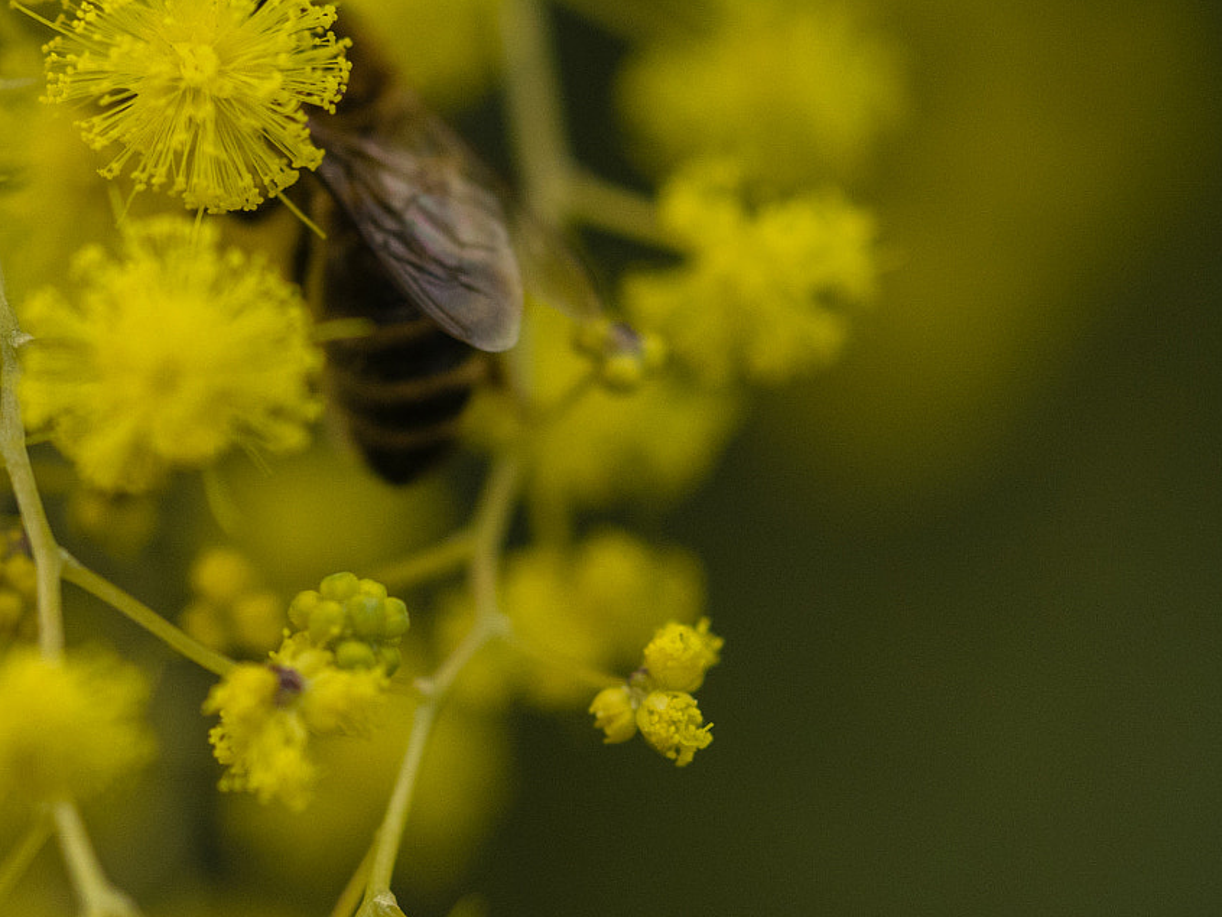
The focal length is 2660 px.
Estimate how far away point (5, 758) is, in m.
0.061
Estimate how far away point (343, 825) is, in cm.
9.6
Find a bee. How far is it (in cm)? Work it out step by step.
Position in the image: (406, 266)
Endpoints: (364, 26), (425, 470)
Size in the image = sqrt((425 - 364)^2 + (470 - 26)^2) = 448 px
Real size: about 1.3 cm
Depth = focal length * real size / size in the image = 2660 * 1.3 / 448 = 7.7 cm
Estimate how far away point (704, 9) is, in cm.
9.2
